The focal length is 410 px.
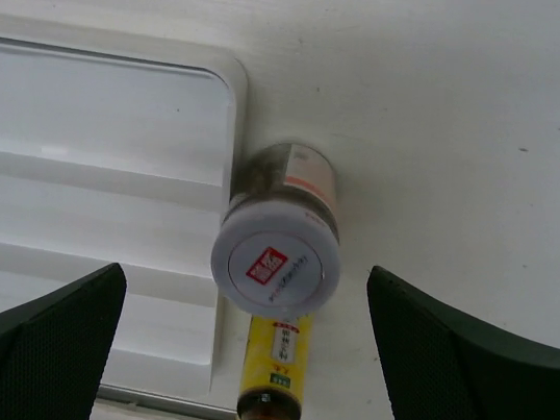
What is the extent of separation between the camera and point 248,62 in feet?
0.776

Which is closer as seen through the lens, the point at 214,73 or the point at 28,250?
the point at 214,73

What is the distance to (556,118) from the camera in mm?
237

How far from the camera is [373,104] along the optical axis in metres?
0.242

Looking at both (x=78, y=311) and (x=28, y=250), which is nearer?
(x=78, y=311)

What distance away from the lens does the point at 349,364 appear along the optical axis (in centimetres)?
34.5

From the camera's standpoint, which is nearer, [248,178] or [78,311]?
[78,311]

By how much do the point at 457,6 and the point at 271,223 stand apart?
0.490 feet

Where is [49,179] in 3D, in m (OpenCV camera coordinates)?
(-0.161, -0.021, 0.278)

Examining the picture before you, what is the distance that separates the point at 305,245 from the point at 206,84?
119 millimetres

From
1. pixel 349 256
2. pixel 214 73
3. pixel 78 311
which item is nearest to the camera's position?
pixel 78 311

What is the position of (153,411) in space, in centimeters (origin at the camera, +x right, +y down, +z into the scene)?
(-13.2, 20.9, 40.8)

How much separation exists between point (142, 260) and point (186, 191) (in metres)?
0.074

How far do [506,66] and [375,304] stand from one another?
0.166 m

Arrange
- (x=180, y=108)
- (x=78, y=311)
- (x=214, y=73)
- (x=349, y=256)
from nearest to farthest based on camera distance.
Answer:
(x=78, y=311)
(x=214, y=73)
(x=180, y=108)
(x=349, y=256)

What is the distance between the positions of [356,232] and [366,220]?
0.039ft

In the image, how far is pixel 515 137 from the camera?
244mm

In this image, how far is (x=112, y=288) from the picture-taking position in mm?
135

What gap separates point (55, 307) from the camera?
9.7 cm

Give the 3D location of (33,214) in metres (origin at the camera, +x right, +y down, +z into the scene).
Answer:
(-0.183, 0.003, 0.293)

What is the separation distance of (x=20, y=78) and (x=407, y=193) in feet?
0.828

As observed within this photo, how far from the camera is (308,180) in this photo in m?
0.214

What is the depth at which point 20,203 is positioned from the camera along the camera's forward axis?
0.290 meters
